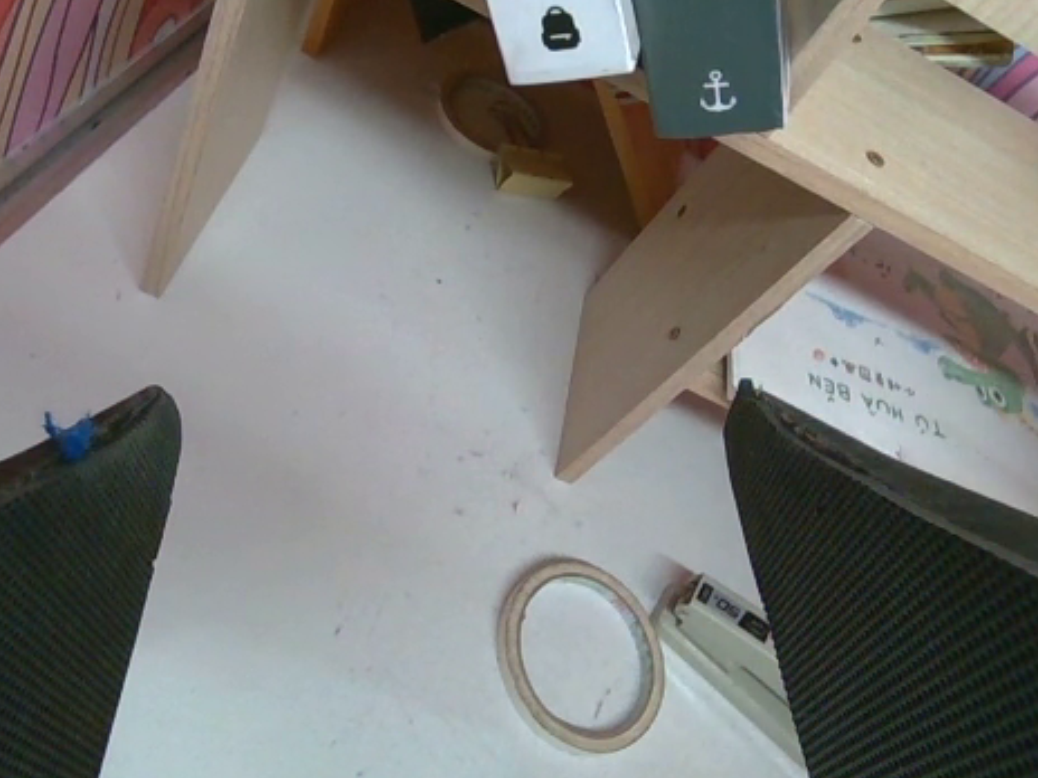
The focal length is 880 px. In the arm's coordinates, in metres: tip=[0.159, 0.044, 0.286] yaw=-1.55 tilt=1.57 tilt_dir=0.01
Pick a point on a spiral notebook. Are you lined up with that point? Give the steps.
Spiral notebook: pixel (900, 352)
Where the gripper would land if it went straight down: (168, 754)
Offset right in the picture ~ 0.329 m
Offset up in the picture ~ 0.199 m
Picture right, in the arm's axes = (cos(yaw), sin(yaw)) = (cos(-1.55), sin(-1.55)) = (0.021, -1.000)
Picture up, in the arm's axes = (-sin(yaw), cos(yaw)) = (1.000, 0.021)
Move = offset right * picture right + offset up * picture up = 0.329 * (0.021, -1.000) + 0.199 * (1.000, 0.021) = (0.206, -0.325) m
New position = tip + move = (0.159, 0.044) + (0.206, -0.325) = (0.365, -0.281) m
Length of the move = sqrt(0.206**2 + (-0.325)**2) = 0.385 m
Lined up (within 0.02 m)? 0.385 >= 0.02, so no
